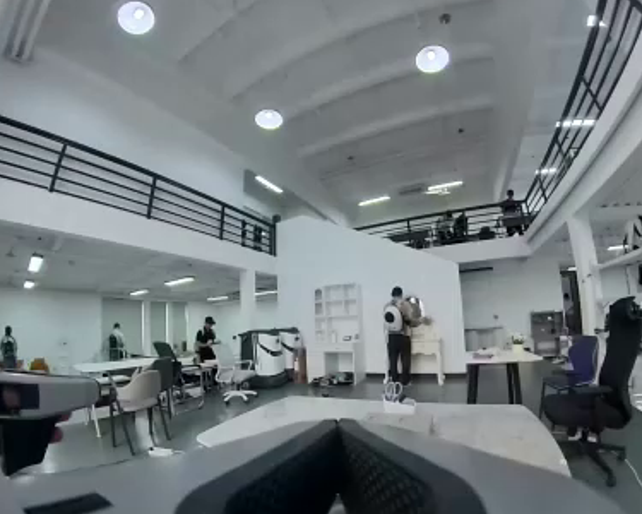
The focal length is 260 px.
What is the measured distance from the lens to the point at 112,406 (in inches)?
73.55

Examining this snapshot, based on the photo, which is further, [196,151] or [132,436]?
[196,151]

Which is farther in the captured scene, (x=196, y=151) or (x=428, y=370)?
(x=196, y=151)

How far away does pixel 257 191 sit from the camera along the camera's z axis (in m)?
8.09

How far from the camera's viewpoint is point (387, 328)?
150.26 inches

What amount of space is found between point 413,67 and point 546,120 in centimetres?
329.9

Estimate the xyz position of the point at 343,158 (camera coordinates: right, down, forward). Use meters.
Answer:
(0.589, -2.757, 7.108)

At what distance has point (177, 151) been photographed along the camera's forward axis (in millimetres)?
4559

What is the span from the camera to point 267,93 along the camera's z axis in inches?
197.04

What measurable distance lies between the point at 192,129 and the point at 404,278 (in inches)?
200.47

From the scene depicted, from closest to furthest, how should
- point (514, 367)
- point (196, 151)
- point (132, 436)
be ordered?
point (514, 367) < point (132, 436) < point (196, 151)

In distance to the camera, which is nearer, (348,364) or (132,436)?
(132,436)

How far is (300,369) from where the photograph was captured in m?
4.56

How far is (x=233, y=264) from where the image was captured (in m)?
4.92

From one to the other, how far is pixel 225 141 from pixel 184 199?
1.72 metres

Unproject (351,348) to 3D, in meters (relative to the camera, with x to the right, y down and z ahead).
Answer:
(0.533, 1.608, 4.331)

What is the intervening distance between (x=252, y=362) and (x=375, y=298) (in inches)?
96.45

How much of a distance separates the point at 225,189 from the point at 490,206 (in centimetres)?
585.7

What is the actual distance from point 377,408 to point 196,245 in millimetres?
4231

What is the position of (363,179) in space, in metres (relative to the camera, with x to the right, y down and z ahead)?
(1.298, -2.441, 7.933)

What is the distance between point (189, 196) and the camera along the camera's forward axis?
184.39 inches

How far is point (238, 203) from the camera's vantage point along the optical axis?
5.70m

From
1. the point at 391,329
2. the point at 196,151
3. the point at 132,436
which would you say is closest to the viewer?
the point at 132,436
